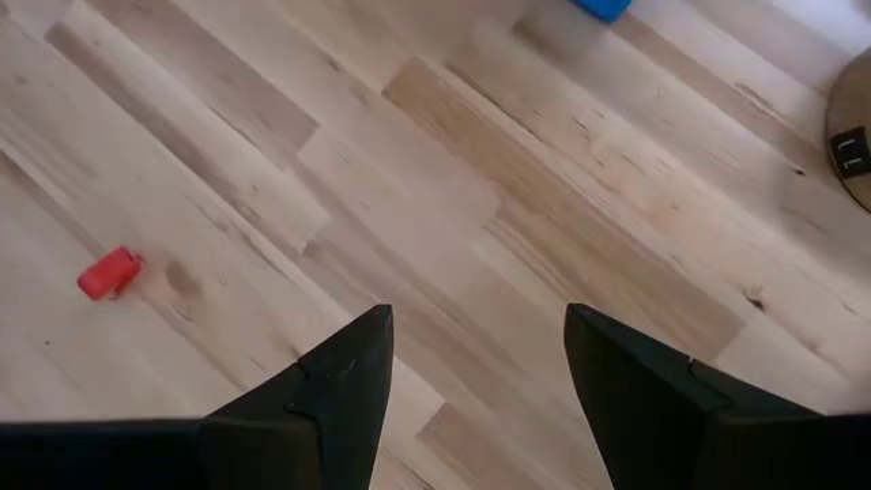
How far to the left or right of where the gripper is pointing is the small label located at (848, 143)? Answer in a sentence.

The arm's lateral step to align the jaws with the small label located at (848, 143) is 23.3 cm right.

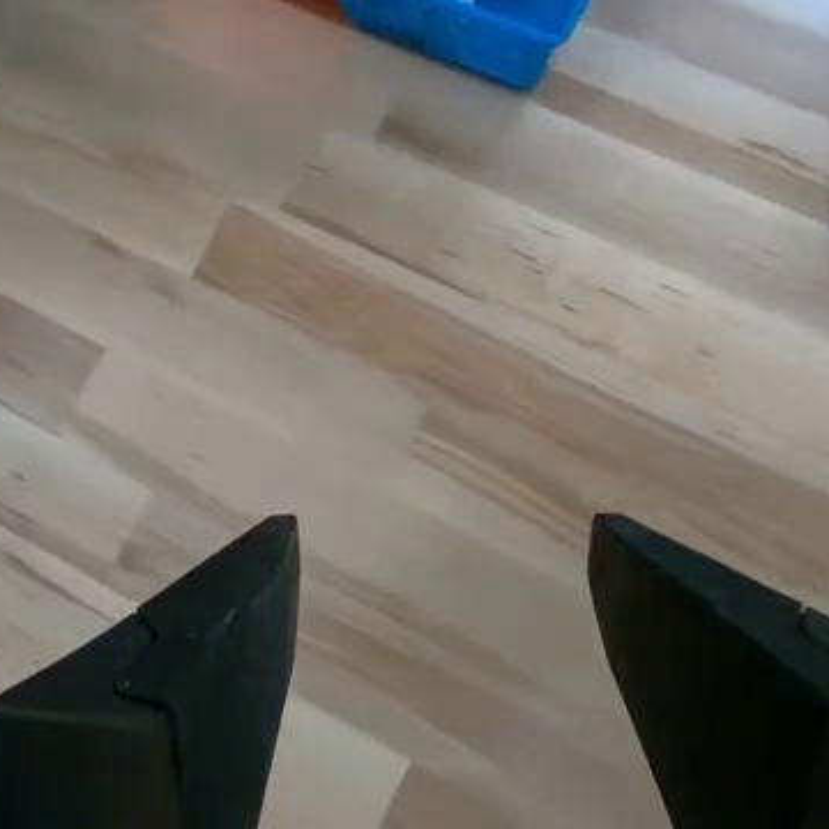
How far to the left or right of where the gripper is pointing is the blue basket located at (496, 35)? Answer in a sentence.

The arm's lateral step to align the jaws with the blue basket located at (496, 35) is 3.1 cm right.

